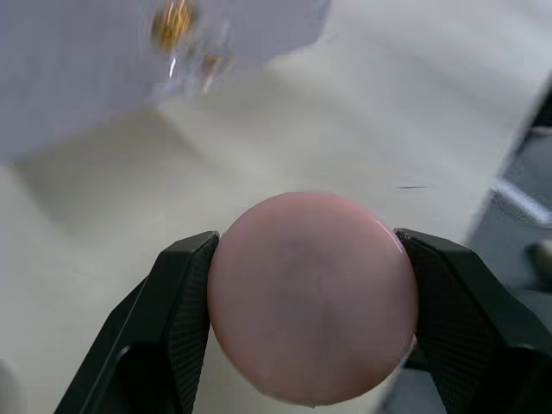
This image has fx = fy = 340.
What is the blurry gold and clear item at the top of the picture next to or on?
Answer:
A pale grey, flat-sided object
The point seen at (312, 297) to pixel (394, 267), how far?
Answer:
about 21 millimetres
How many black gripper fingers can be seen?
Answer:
Two
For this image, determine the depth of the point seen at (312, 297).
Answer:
about 75 millimetres
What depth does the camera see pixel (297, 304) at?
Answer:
about 75 millimetres
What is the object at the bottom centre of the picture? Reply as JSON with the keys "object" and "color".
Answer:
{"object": "round, smooth item", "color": "pink"}
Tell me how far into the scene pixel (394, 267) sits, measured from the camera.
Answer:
about 79 millimetres
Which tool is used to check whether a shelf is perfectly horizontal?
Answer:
A spirit level
